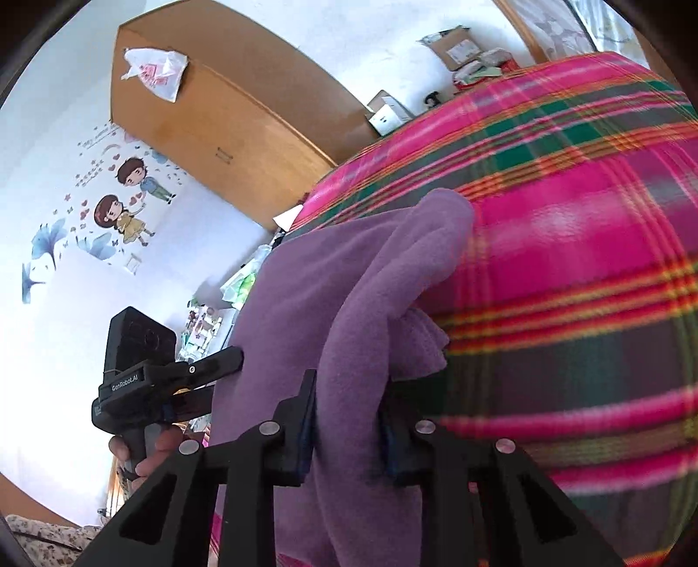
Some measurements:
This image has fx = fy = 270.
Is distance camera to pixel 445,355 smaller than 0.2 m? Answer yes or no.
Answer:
Yes.
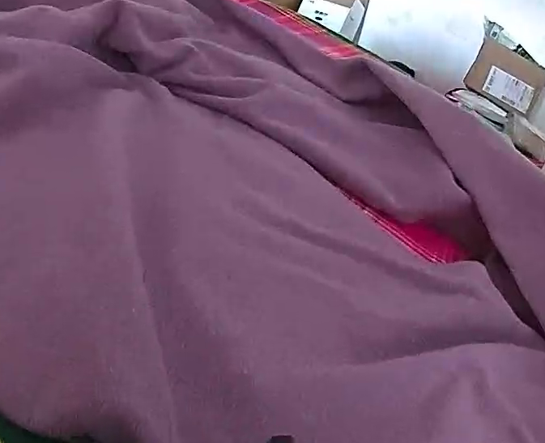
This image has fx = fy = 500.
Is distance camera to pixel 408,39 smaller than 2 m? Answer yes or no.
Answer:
Yes.
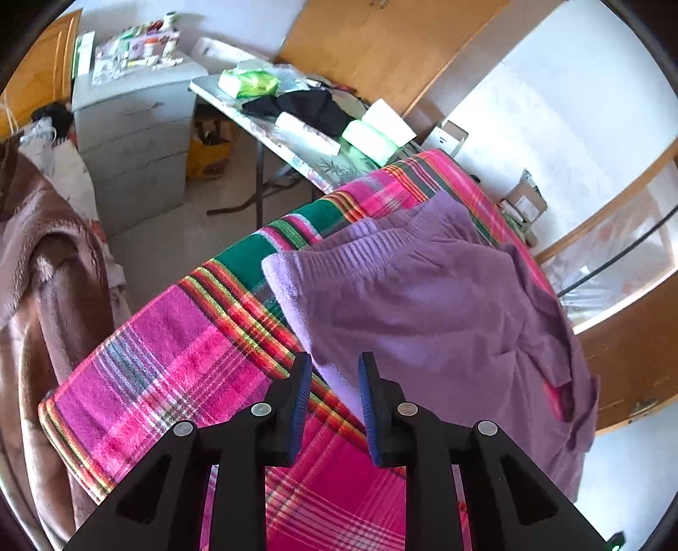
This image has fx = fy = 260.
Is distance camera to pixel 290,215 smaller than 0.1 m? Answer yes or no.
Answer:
No.
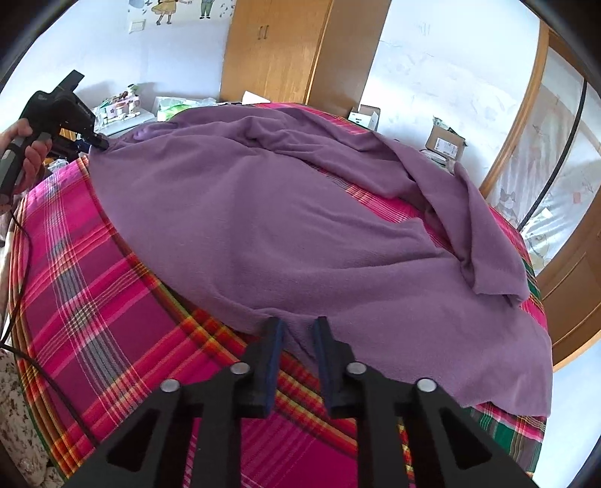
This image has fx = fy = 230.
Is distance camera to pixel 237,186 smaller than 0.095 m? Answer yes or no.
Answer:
No.
